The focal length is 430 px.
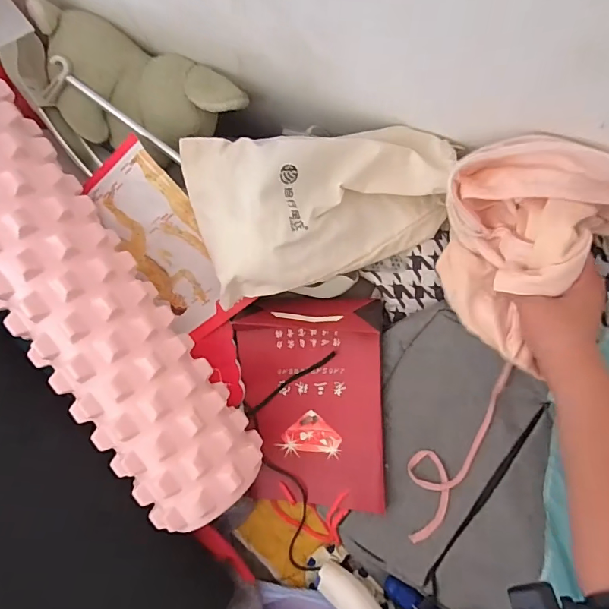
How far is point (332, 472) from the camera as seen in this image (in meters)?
0.450

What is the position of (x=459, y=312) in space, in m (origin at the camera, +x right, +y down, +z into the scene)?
(0.148, 0.008, 0.407)

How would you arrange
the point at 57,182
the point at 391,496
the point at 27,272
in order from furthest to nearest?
the point at 391,496
the point at 57,182
the point at 27,272

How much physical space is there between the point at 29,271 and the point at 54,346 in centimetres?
6.6

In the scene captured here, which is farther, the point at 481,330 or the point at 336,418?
the point at 336,418

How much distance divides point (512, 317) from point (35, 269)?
41.5cm

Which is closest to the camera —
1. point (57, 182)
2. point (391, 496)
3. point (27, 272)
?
point (27, 272)

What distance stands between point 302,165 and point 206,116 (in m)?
0.138

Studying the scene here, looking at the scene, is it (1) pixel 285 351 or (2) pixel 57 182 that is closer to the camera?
(2) pixel 57 182

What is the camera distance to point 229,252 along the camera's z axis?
395 millimetres

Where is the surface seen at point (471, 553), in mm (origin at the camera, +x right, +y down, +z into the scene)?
(159, 237, 405)

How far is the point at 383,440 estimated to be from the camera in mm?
442

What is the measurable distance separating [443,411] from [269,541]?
250mm

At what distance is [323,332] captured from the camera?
456 millimetres

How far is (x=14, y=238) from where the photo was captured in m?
0.356

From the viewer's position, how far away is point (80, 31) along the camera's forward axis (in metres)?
0.420

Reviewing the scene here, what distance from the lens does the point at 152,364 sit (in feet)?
1.218

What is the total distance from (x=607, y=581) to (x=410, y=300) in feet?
0.896

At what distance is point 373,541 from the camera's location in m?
0.442

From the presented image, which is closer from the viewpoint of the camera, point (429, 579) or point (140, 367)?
point (140, 367)

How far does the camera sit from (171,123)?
443 millimetres

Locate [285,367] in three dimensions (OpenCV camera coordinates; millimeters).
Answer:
(-21, 69, 469)

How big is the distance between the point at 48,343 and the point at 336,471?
301mm
